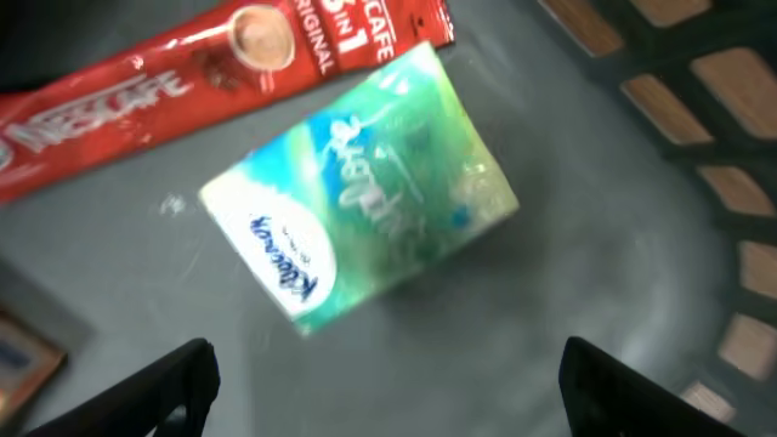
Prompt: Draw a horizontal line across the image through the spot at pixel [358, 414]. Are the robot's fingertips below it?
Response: no

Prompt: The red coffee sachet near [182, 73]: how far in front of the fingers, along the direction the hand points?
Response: 45 mm

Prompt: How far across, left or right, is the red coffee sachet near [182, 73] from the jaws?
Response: left by 56 mm

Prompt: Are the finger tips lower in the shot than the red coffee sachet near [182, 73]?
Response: yes

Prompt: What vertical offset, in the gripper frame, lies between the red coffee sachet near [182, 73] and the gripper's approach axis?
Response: up by 61 mm

